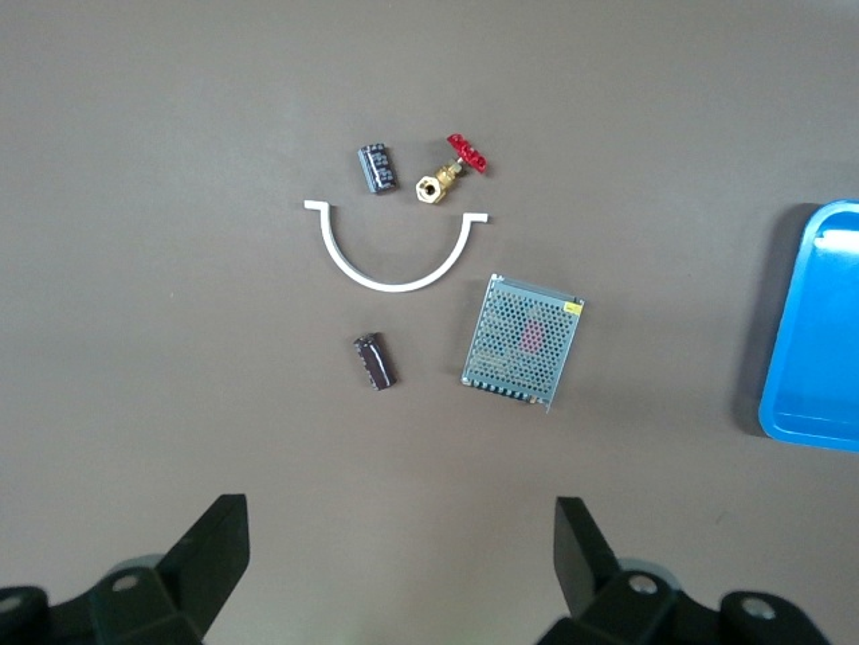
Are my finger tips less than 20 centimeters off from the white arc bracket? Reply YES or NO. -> NO
